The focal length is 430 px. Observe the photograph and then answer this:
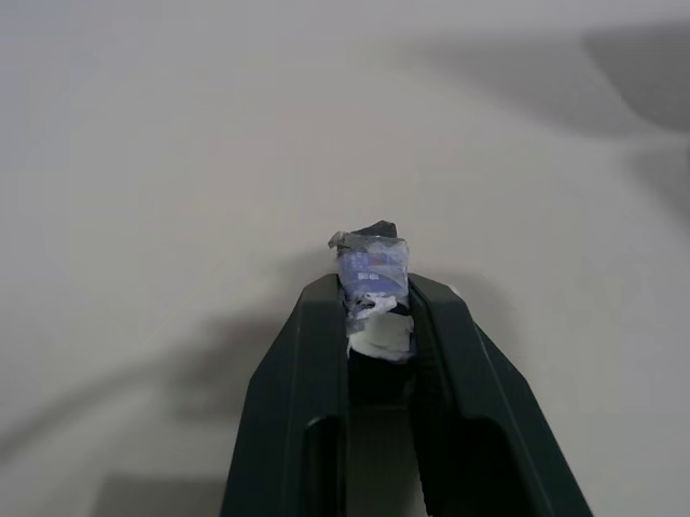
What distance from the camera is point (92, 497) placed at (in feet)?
0.26

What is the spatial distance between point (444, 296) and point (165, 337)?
0.06 metres

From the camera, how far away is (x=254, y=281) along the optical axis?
106mm

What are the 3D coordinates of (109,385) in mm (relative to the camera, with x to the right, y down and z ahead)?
(-50, 27, 90)

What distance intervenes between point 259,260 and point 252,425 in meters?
0.06

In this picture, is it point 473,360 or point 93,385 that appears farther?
point 93,385

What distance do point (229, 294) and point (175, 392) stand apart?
0.084 ft

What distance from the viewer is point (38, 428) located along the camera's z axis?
8.5cm

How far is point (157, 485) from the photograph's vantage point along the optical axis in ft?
0.26

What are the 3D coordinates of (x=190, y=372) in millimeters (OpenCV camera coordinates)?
(-33, 25, 93)

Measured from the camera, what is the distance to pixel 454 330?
0.235 ft

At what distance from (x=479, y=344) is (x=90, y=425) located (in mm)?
78

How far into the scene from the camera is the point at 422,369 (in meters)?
0.07

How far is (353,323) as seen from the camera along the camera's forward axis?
0.08 metres

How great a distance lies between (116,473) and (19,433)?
0.88 inches

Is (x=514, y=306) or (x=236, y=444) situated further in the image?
(x=514, y=306)

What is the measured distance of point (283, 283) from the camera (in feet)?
0.35

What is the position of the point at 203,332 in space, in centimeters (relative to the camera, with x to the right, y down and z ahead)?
(-3.2, 1.7, 9.8)

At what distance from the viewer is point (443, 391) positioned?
0.208 ft
